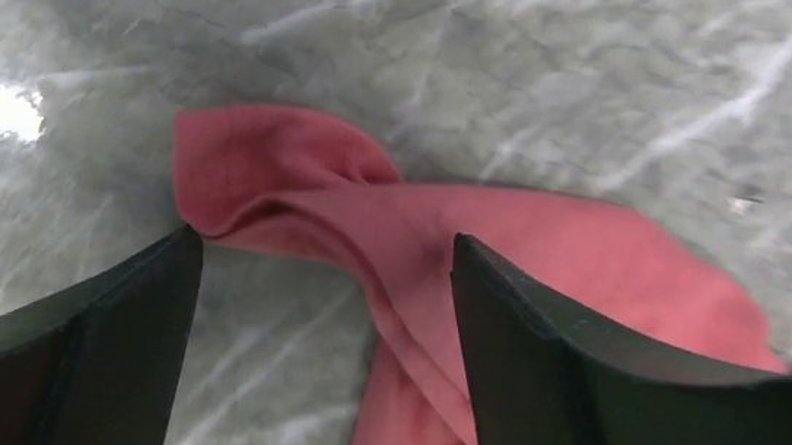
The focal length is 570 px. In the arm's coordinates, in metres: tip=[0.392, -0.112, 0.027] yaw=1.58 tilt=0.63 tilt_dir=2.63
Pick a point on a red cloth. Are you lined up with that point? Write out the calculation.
Red cloth: at (286, 180)
Going straight down, the gripper lands at: (320, 237)
Gap right in the picture ≈ -0.008 m
Gap up in the picture ≈ 0.016 m
Picture right, in the arm's axes = (cos(yaw), sin(yaw)) = (cos(1.58), sin(1.58)) = (-0.009, 1.000)
Picture up, in the arm's axes = (-sin(yaw), cos(yaw)) = (-1.000, -0.009)
Move = gap right · picture right + gap up · picture up = -0.008 · (-0.009, 1.000) + 0.016 · (-1.000, -0.009) = (-0.016, -0.008) m
New position = tip + move = (0.392, -0.112) + (-0.016, -0.008) = (0.376, -0.120) m
Length of the move = √((-0.016)² + (-0.008)²) = 0.018 m
Lined up (within 0.02 m)? 0.018 < 0.02, so yes
